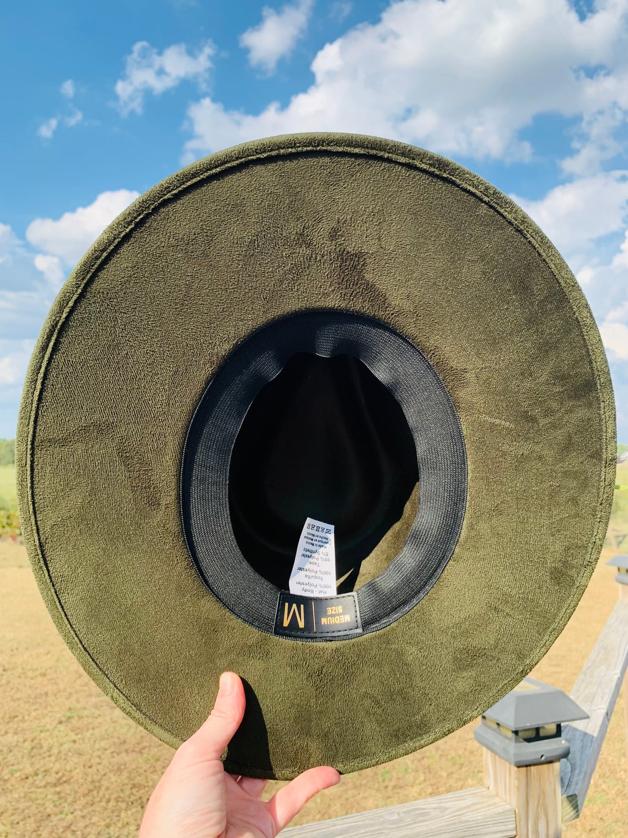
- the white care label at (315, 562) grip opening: 0.027m
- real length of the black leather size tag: 0.050m
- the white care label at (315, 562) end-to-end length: 0.050m
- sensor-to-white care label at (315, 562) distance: 0.519m
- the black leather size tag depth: 0.464m
